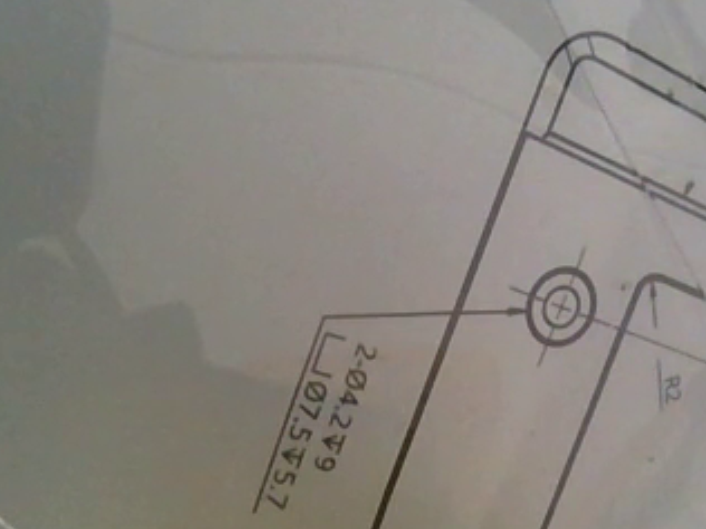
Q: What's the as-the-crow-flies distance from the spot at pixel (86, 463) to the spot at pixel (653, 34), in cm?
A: About 6.9 cm, straight-line.
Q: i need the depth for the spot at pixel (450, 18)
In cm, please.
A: 8.2 cm, roughly.
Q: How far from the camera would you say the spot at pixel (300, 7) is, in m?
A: 0.077 m.
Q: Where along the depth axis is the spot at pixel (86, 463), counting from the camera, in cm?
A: 7.7 cm from the camera.
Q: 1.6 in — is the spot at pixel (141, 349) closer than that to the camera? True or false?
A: False
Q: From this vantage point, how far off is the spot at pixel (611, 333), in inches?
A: Roughly 3.7 in.
